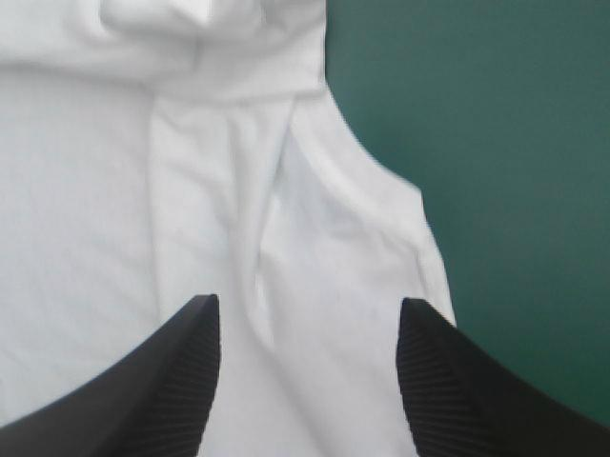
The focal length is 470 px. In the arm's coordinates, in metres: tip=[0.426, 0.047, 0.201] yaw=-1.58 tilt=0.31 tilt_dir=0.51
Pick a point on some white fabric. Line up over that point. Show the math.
White fabric: at (183, 161)
Going straight down, the gripper lands at: (342, 248)
Offset right in the picture ≈ -0.081 m
Offset up in the picture ≈ 0.041 m
Picture right, in the arm's axes = (cos(yaw), sin(yaw)) = (cos(-1.58), sin(-1.58)) = (-0.009, -1.000)
Picture up, in the arm's axes = (-sin(yaw), cos(yaw)) = (1.000, -0.009)
Move = offset right * picture right + offset up * picture up = -0.081 * (-0.009, -1.000) + 0.041 * (1.000, -0.009) = (0.042, 0.081) m
New position = tip + move = (0.426, 0.047) + (0.042, 0.081) = (0.468, 0.128) m
Distance to move = sqrt(0.042^2 + 0.081^2) = 0.091 m
Lined up before the move (within 0.02 m)? 0.091 >= 0.02, so no
